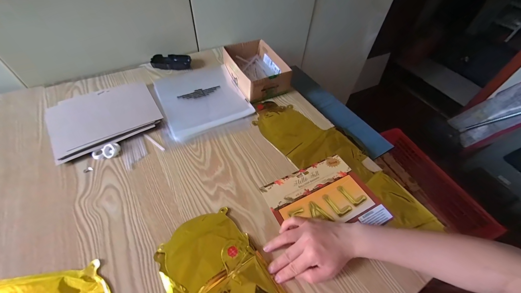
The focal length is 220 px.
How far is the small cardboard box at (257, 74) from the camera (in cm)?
61.7
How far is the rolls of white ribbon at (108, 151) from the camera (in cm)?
45.3
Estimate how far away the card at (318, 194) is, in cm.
42.6
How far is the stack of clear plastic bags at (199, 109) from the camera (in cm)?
58.2
